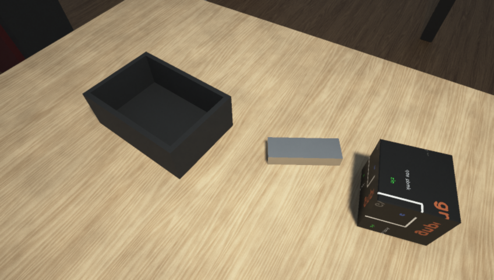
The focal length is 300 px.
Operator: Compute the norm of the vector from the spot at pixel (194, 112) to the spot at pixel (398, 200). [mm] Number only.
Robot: 233
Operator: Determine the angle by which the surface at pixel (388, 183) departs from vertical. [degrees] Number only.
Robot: 90
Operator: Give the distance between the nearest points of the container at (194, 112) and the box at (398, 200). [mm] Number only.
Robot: 151
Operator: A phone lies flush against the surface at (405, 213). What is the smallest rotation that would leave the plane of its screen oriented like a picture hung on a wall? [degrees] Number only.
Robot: 0
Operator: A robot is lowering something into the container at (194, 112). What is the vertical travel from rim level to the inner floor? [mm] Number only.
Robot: 42
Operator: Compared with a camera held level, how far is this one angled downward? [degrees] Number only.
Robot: 53
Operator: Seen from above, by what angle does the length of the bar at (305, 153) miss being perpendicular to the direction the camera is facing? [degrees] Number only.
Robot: 1
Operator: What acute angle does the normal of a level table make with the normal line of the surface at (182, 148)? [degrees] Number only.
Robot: 90
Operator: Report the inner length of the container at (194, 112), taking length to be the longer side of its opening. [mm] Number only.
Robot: 119
